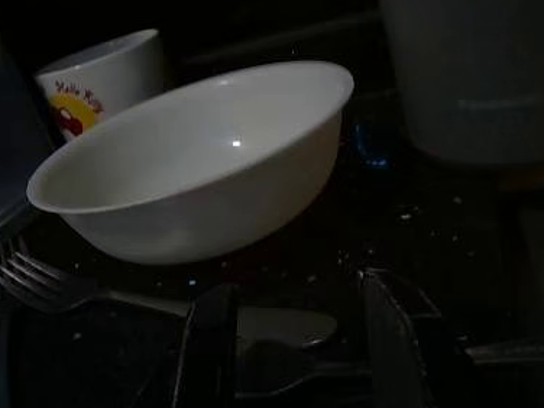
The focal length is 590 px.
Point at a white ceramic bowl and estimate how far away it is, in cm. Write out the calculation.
Position in the image: (238, 180)
Edges: (63, 217), (339, 125)
Span in the image = sqrt((339 - 63)**2 + (217 - 125)**2) = 291 px
Actual span ~ 11.7 cm
Depth = focal length * actual span / span in the image = 590 * 11.7 / 291 = 23.7 cm
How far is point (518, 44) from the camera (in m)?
0.231
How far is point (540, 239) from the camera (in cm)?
25.9
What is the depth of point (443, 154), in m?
0.272
